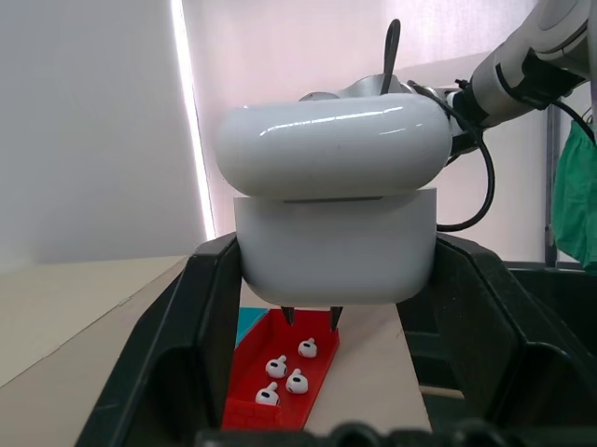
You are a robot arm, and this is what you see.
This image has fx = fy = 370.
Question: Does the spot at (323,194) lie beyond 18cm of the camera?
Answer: no

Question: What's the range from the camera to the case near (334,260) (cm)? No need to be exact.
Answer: 9cm

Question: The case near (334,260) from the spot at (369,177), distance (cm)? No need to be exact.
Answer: 2cm

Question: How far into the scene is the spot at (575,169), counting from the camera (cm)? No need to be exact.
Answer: 78cm

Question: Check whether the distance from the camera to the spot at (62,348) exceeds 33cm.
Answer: yes

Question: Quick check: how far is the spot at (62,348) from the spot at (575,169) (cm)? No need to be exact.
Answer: 97cm

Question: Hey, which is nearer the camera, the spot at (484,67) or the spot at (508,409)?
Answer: the spot at (508,409)

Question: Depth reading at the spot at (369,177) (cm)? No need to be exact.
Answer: 8cm

